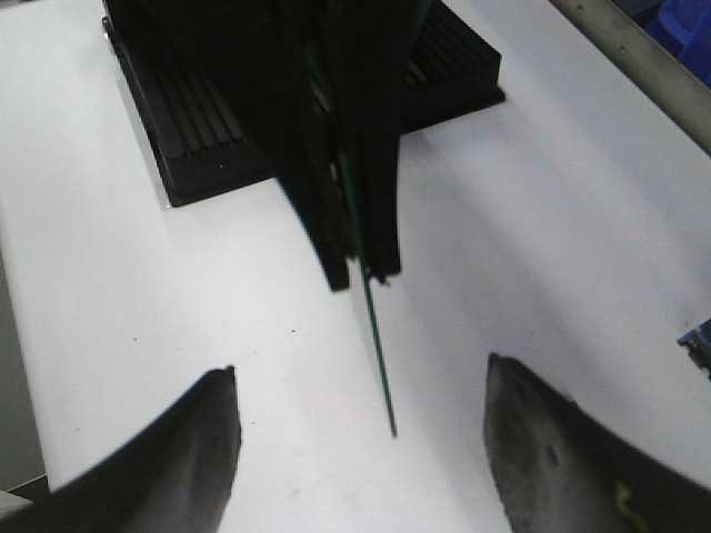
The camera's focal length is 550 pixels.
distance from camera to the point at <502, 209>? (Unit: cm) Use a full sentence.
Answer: Along the camera's viewing axis, the point at <502, 209> is 38.6 centimetres out.
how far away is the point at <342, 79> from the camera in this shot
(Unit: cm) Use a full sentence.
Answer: In camera coordinates, the point at <342, 79> has a depth of 10.5 centimetres.
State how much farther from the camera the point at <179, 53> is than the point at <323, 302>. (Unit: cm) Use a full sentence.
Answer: The range offset of the point at <179, 53> beyond the point at <323, 302> is 6.2 centimetres.
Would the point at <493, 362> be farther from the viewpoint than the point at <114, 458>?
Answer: Yes.
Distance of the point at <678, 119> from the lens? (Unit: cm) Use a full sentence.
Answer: The point at <678, 119> appears at a camera distance of 43.5 centimetres.
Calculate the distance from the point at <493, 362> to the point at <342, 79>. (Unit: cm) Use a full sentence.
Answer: The real-world distance between the point at <493, 362> and the point at <342, 79> is approximately 6.3 centimetres.
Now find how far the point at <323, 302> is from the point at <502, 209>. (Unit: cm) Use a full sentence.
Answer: The distance of the point at <502, 209> from the point at <323, 302> is about 14.5 centimetres.
